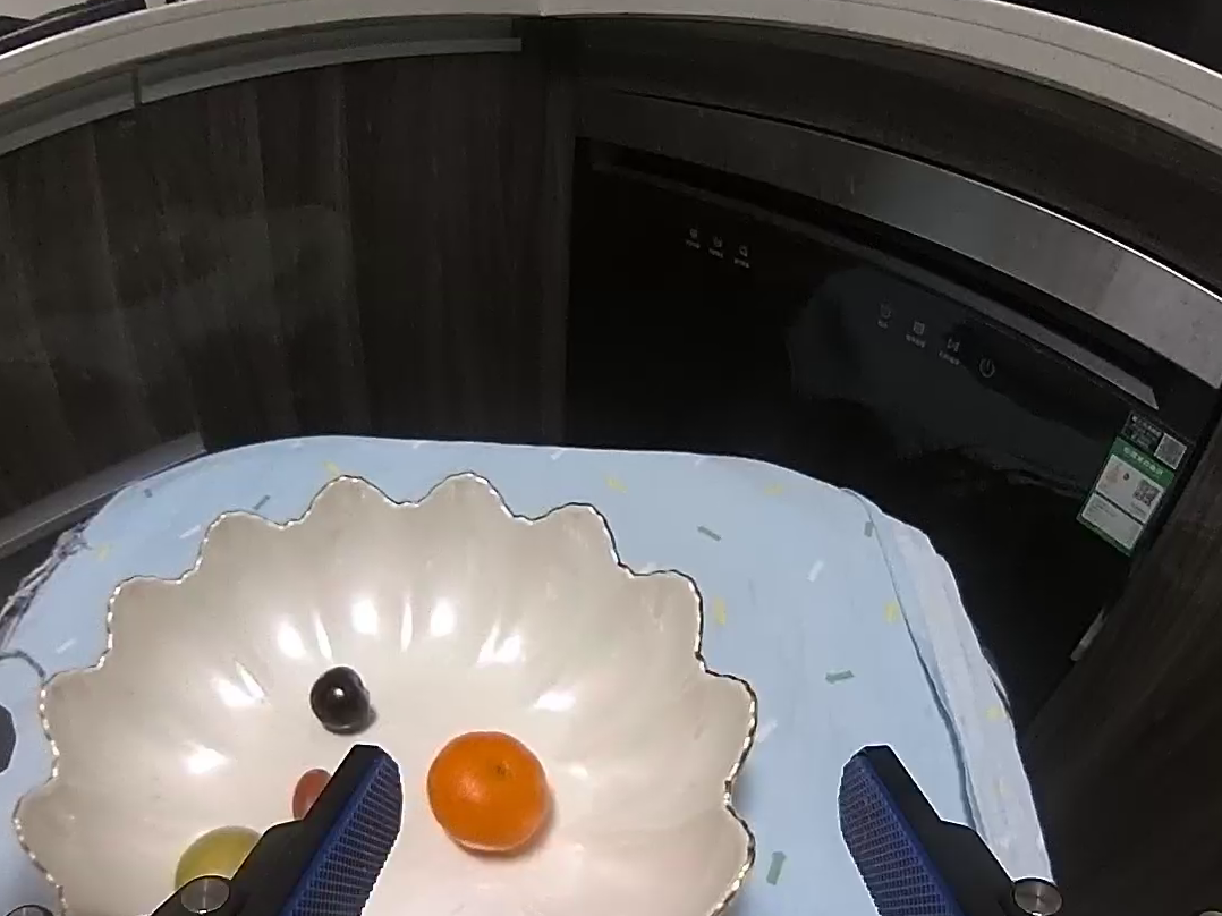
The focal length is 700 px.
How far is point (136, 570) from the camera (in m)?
0.355
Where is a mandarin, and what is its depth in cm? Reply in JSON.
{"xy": [486, 783], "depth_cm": 24.3}
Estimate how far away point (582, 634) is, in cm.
30.7
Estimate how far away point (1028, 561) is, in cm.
41.8
